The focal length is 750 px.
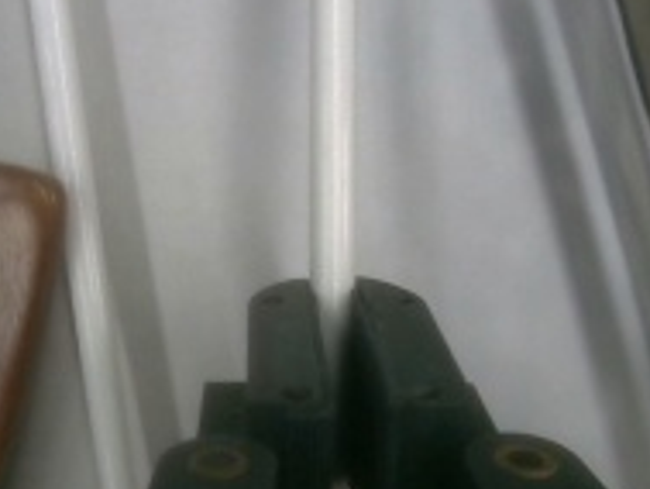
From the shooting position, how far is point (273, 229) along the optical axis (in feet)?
0.441

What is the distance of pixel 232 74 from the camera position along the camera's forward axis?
135mm

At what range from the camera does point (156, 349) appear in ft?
0.425

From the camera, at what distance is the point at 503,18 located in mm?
144

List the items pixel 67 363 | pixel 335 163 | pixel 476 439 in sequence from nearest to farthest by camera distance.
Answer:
1. pixel 476 439
2. pixel 335 163
3. pixel 67 363

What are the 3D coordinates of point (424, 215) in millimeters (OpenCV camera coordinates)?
(18, -5, 139)

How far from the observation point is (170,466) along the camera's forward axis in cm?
6.6

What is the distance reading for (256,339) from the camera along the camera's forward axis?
0.085m

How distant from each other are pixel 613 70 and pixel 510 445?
0.325 feet

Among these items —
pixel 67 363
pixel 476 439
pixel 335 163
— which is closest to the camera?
pixel 476 439

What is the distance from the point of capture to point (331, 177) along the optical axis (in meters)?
0.105

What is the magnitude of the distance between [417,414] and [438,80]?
0.085 meters

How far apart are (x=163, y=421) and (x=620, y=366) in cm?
8.5

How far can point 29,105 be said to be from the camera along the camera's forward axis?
0.129 m

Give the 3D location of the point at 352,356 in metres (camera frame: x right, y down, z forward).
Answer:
(0.003, 0.014, 0.091)

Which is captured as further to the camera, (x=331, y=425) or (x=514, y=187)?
(x=514, y=187)

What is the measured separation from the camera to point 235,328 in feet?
0.433

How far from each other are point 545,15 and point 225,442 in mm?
109

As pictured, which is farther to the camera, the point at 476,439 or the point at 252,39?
the point at 252,39

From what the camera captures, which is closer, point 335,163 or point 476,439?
point 476,439

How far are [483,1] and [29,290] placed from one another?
0.316 feet

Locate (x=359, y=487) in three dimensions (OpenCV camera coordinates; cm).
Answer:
(0.4, 2.7, 8.3)

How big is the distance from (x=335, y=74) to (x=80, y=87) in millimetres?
49
